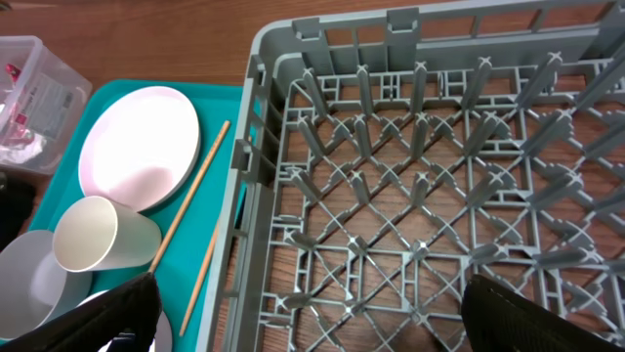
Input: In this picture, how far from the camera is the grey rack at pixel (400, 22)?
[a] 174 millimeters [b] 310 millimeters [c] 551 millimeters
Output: [b] 310 millimeters
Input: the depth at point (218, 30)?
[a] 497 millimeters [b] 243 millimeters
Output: [a] 497 millimeters
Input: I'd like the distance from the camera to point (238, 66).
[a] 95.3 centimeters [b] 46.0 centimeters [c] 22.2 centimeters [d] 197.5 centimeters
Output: [b] 46.0 centimeters
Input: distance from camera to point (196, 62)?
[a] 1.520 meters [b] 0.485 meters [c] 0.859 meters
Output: [b] 0.485 meters
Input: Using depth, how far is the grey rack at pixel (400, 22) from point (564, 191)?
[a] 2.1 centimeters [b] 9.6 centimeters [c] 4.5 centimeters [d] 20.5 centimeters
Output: [d] 20.5 centimeters
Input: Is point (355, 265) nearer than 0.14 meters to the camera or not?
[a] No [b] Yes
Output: [a] No
